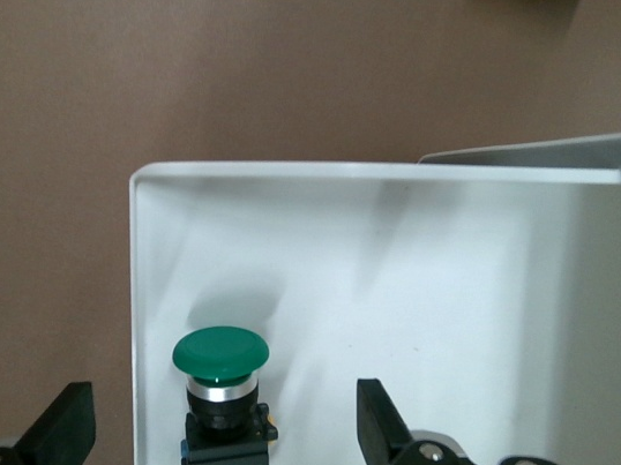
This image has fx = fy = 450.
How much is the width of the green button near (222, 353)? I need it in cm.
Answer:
3.7 cm
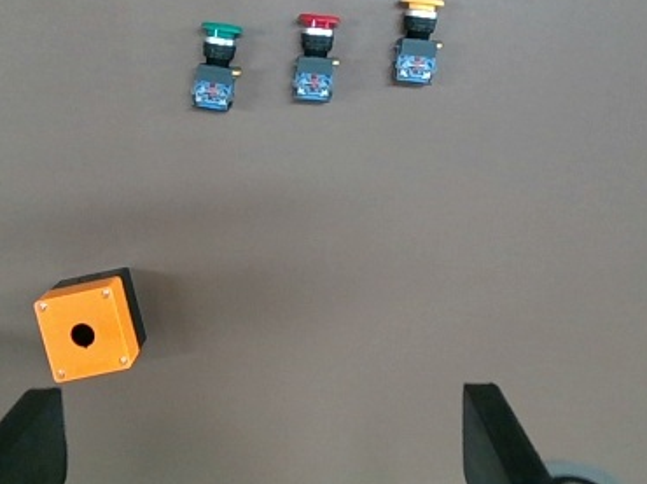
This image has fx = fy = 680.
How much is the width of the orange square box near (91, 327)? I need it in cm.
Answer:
8.4 cm
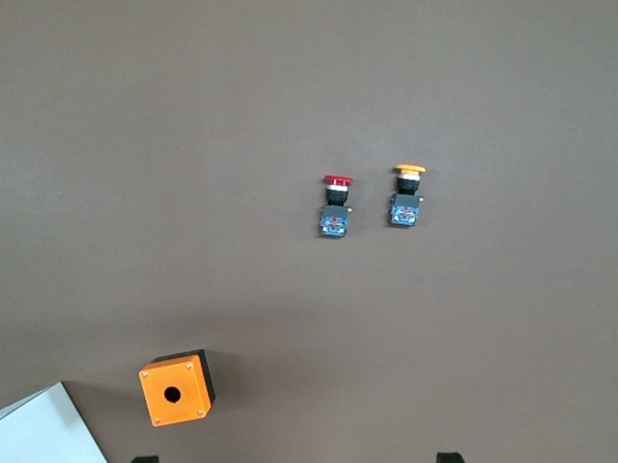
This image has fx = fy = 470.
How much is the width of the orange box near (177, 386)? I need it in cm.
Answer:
8.6 cm
